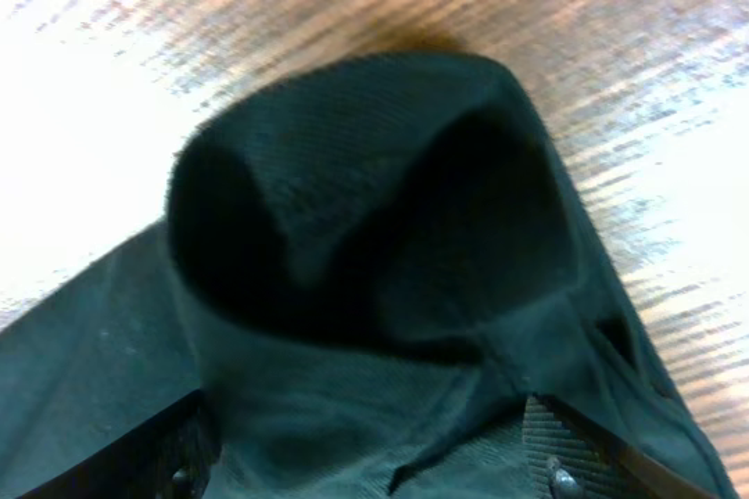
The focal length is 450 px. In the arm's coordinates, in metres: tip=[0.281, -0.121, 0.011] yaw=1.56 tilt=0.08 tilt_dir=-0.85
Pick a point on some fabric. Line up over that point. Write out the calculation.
Fabric: at (372, 269)
Where the gripper would land: (376, 362)
Offset right in the picture ≈ -0.001 m
Offset up in the picture ≈ 0.024 m
Picture right, in the arm's axes = (cos(yaw), sin(yaw)) = (cos(1.56), sin(1.56)) = (0.011, 1.000)
Picture up, in the arm's axes = (-sin(yaw), cos(yaw)) = (-1.000, 0.011)
Move = offset right · picture right + offset up · picture up = -0.001 · (0.011, 1.000) + 0.024 · (-1.000, 0.011) = (-0.024, -0.001) m
Target = tip + move = (0.281, -0.121) + (-0.024, -0.001) = (0.257, -0.122) m
Length of the move = √((-0.024)² + (-0.001)²) = 0.024 m
Already lined up (within 0.02 m)? 0.024 ≥ 0.02, so no
